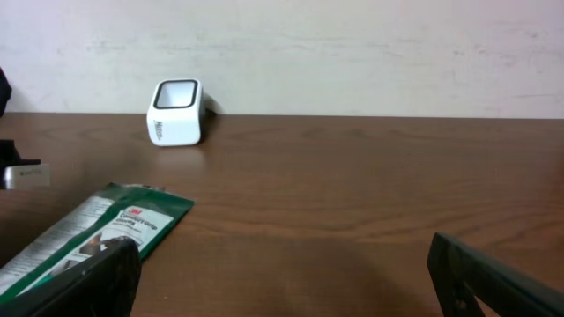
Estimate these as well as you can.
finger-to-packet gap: 12 inches.
